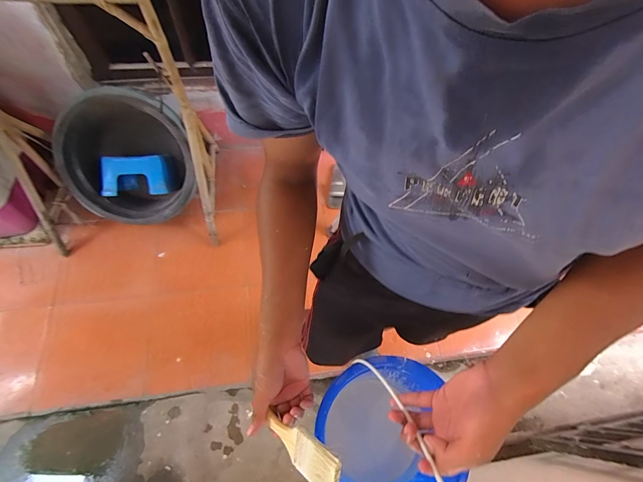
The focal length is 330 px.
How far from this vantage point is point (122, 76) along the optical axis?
132.9cm

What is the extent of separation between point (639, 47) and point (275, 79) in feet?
0.699

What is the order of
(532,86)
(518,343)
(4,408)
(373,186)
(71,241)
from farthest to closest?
1. (71,241)
2. (4,408)
3. (518,343)
4. (373,186)
5. (532,86)

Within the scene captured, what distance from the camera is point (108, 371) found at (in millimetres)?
1214

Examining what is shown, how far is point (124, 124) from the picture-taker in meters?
1.194

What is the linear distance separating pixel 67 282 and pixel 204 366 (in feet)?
2.091

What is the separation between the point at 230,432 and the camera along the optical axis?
1195 mm

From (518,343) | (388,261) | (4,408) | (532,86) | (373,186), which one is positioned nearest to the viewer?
(532,86)

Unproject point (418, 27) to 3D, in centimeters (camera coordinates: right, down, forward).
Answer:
(5.1, -11.3, 17.5)

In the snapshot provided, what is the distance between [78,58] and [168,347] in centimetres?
118.8

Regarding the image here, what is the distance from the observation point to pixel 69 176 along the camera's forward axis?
129.6 cm

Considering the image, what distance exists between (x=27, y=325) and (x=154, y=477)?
2.328ft

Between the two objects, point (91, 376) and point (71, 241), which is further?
point (71, 241)

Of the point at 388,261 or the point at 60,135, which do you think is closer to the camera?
the point at 388,261

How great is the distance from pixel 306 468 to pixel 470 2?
49.0 centimetres

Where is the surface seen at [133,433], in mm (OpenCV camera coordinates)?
(-654, 670, 1157)

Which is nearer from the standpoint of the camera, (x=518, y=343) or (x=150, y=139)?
(x=518, y=343)

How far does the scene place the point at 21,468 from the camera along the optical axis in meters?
1.050

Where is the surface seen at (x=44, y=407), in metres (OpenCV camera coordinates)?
(-0.948, 0.571, 1.137)

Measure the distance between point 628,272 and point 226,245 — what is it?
1.408 meters

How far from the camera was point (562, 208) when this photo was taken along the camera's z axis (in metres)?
0.217

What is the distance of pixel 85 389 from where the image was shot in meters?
1.171

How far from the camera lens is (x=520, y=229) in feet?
0.824
